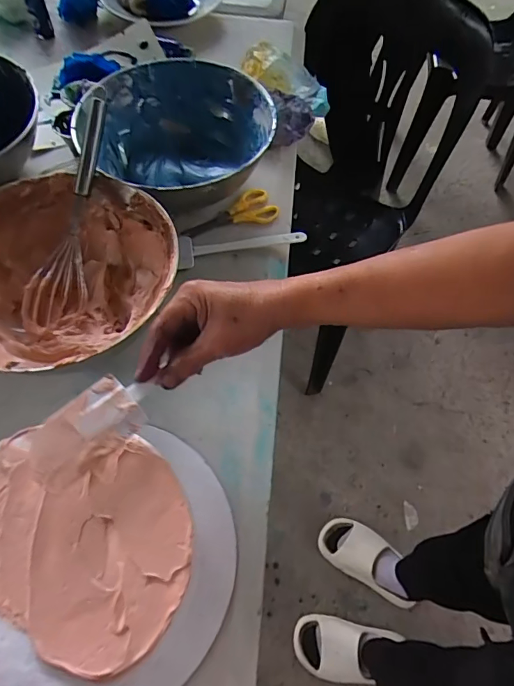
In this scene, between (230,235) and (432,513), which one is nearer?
(230,235)

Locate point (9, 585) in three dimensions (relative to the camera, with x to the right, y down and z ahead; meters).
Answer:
(-0.174, 0.171, 0.317)

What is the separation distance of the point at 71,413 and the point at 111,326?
0.17 meters

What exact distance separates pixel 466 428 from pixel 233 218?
3.189 feet

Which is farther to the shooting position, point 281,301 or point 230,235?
point 230,235

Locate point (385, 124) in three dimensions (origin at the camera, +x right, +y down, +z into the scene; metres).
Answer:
(0.301, -0.512, 1.056)

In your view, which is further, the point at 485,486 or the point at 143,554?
the point at 485,486

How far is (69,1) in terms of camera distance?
0.79 m

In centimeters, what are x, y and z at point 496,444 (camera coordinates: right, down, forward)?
(66.0, 27.9, 124.3)

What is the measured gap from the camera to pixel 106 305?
19.96 inches

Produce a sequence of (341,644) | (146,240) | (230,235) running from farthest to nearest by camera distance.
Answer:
(341,644), (230,235), (146,240)

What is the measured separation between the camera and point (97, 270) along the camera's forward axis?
0.52 m

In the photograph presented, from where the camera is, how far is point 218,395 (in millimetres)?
483

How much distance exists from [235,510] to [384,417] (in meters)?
0.94

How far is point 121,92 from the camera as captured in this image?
61.3 centimetres

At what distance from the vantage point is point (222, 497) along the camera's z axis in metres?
0.43

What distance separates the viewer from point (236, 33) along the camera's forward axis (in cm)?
83.0

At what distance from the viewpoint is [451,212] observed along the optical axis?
5.648 ft

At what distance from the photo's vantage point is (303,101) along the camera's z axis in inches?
26.86

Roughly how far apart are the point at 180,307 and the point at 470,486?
1087 mm

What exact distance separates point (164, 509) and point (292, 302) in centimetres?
18.5

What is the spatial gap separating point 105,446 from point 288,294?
179 mm

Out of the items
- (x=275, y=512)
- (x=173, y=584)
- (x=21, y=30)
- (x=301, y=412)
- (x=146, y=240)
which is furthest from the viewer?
(x=301, y=412)
